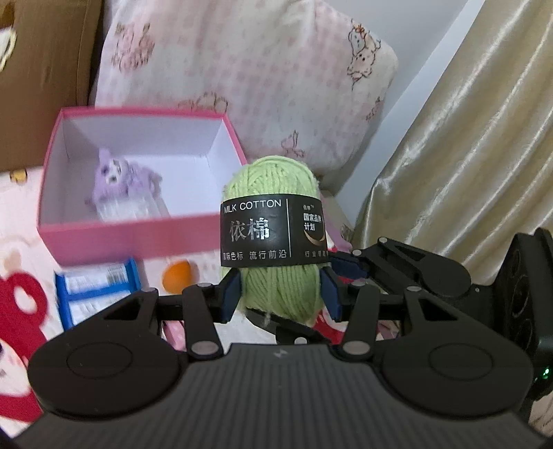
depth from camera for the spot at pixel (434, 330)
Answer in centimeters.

6.2 cm.

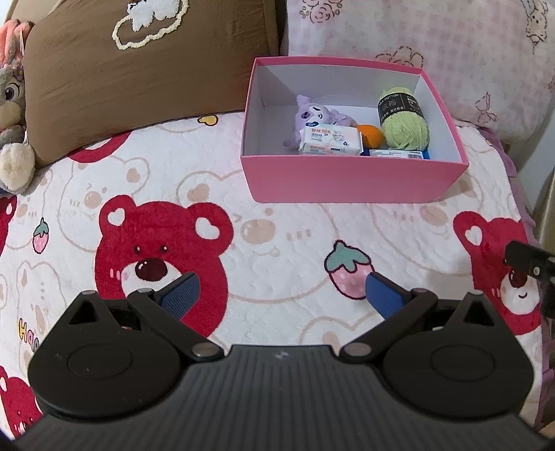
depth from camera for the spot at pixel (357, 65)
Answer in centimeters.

34.8 cm.

